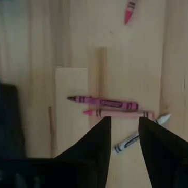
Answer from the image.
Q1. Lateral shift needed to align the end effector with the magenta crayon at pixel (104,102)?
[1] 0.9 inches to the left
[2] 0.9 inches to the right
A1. 1

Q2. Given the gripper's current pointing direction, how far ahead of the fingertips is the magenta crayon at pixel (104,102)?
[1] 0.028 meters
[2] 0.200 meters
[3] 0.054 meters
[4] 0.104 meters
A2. 4

